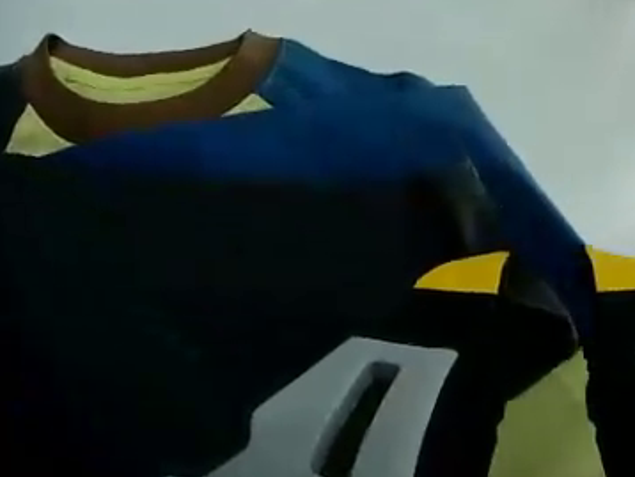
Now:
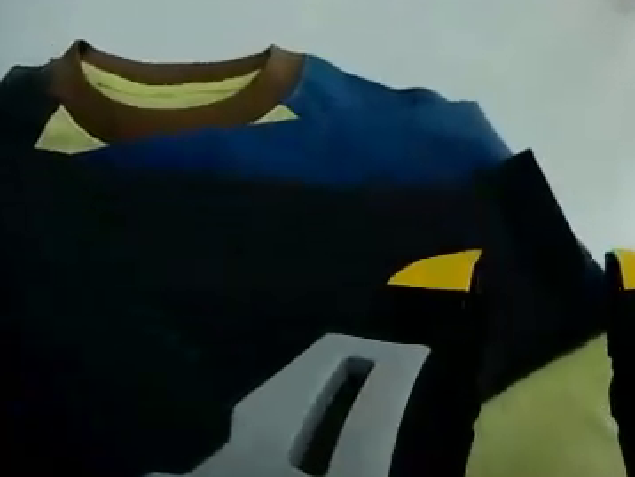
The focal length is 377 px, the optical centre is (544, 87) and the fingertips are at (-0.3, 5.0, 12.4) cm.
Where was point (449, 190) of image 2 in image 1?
[439, 181]
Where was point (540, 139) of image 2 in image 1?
[533, 123]
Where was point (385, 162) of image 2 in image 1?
[369, 151]
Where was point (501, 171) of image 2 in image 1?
[493, 159]
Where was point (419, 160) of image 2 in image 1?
[406, 148]
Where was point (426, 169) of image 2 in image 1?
[413, 158]
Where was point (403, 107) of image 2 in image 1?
[389, 91]
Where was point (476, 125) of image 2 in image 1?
[466, 109]
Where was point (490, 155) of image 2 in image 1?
[482, 141]
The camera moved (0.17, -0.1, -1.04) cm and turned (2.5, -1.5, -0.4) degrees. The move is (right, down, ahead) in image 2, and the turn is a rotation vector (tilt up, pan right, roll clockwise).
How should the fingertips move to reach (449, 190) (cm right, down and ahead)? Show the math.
In image 1: (439, 181)
Lens distortion: small
Corrected for the turn = (439, 181) rotated by (-2.5, 1.5, 0.4) degrees = (448, 197)
Disparity in y = 197 - 190 = 7 px, too small to triangulate
Depth by eye: about 15.7 cm
Right of the camera: about -4.1 cm
Down from the camera: about 4.5 cm
Offset = (right, down, depth) - fingertips = (-4.1, 4.5, 15.7) - (-0.3, 5.0, 12.4) = (-3.8, -0.5, 3.3) cm
Is that point where the fingertips would close? no
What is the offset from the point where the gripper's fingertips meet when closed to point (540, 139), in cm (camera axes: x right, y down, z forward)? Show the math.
In image 1: (533, 123)
Lens distortion: small
Corrected for the turn = (533, 123) rotated by (-2.5, 1.5, 0.4) degrees = (543, 140)
Disparity in x = 543 - 540 = 3 px, too small to triangulate
Depth by eye: about 24.4 cm
Right of the camera = (x - centre x) * depth / focal length = (540 - 544) * 24.4 / 377 = -0.3 cm
Down from the camera = (y - centre y) * depth / focal length = (139 - 87) * 24.4 / 377 = 3.4 cm
Offset = (right, down, depth) - fingertips = (-0.3, 3.4, 24.4) - (-0.3, 5.0, 12.4) = (0.0, -1.6, 12.0) cm
Is that point where the fingertips would close? no
